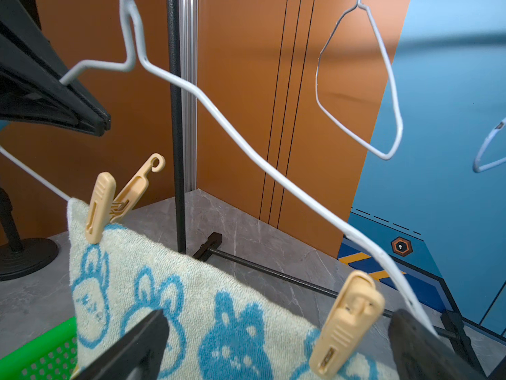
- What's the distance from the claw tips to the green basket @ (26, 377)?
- 352 millimeters
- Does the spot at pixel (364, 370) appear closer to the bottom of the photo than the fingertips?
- yes
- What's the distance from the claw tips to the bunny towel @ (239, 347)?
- 59 millimeters
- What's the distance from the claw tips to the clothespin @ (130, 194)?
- 149 millimeters
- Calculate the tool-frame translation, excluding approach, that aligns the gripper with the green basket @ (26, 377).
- left by 281 millimeters / down by 197 millimeters
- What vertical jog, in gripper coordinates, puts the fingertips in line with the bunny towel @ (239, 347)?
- down by 49 millimeters
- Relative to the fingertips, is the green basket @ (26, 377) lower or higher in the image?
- lower
